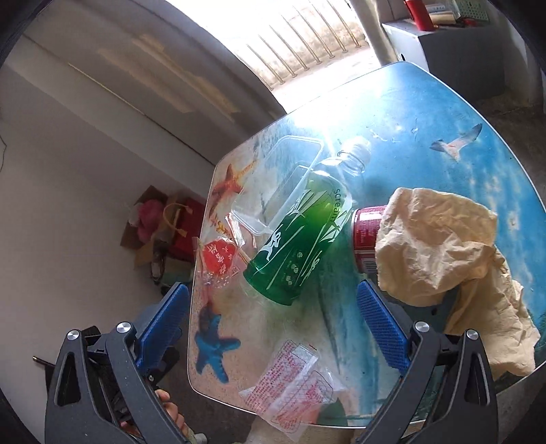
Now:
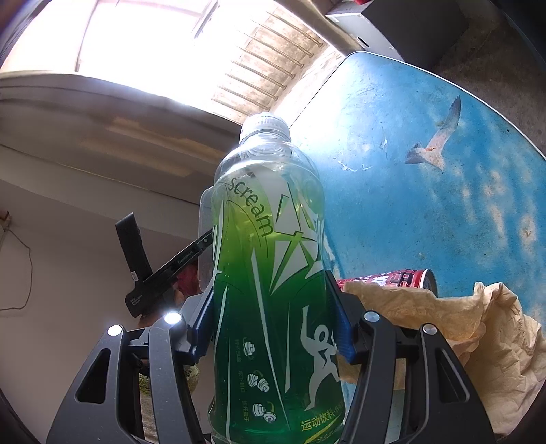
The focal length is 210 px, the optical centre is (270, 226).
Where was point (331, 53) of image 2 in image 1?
[366, 57]
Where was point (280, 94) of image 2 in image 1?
[301, 72]
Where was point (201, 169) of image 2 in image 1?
[205, 110]
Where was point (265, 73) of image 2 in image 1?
[294, 50]
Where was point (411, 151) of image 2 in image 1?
[436, 142]
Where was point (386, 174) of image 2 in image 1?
[412, 150]
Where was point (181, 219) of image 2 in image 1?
[166, 153]
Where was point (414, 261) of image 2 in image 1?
hidden
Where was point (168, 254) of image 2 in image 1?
[140, 185]
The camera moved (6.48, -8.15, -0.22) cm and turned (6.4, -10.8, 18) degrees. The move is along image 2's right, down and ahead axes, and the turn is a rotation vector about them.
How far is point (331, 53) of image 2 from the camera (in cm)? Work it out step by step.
In image 1: (366, 57)
Lens distortion: too large to triangulate
Depth by eye ≈ 118.8 cm
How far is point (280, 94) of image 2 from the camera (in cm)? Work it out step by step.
In image 1: (301, 72)
Lens distortion: too large to triangulate
Depth by eye ≈ 183.6 cm
